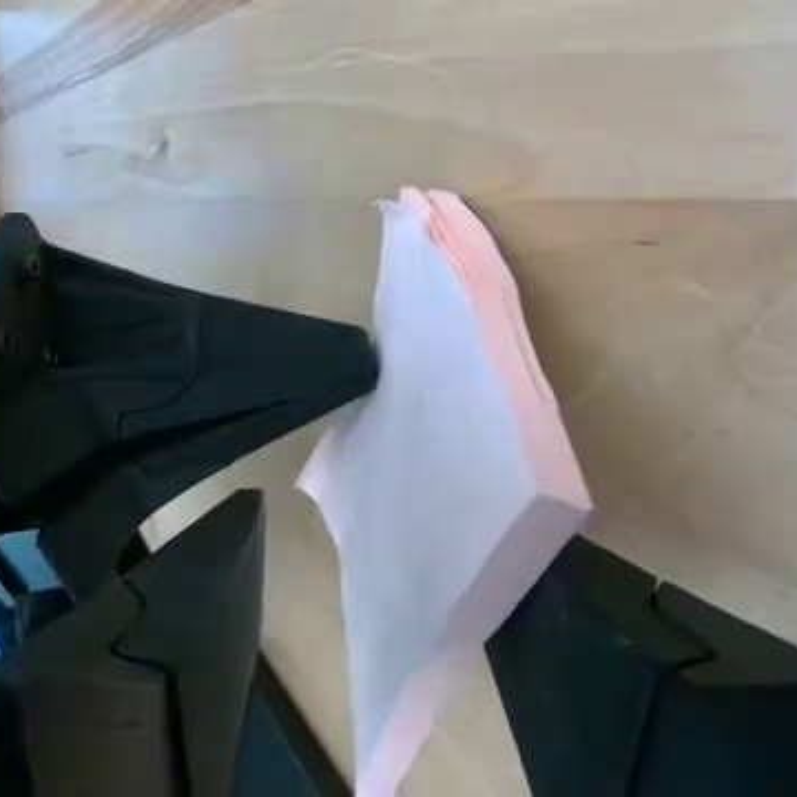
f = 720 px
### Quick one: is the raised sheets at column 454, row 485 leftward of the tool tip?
No

